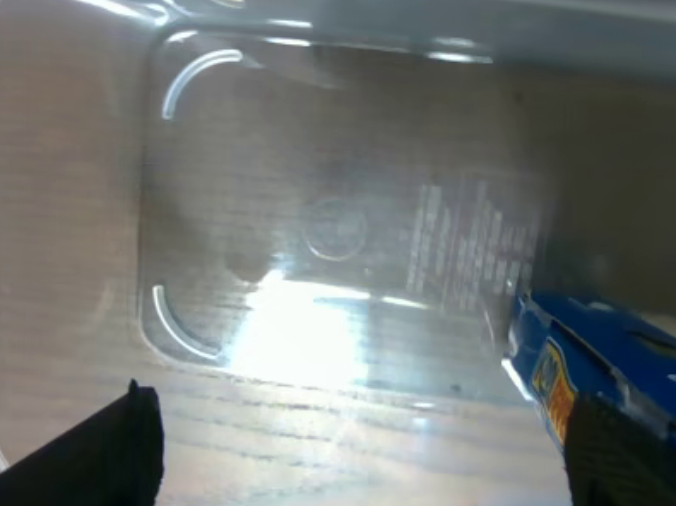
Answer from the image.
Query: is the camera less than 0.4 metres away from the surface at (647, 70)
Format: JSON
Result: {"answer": true}
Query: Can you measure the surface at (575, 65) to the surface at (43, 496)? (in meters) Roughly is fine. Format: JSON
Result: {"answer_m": 0.16}
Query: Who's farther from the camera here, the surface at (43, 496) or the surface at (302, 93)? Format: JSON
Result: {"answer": "surface at (302, 93)"}
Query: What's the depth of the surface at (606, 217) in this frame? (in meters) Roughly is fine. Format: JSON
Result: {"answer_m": 0.17}
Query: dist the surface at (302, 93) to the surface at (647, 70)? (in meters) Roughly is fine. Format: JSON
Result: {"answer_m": 0.10}
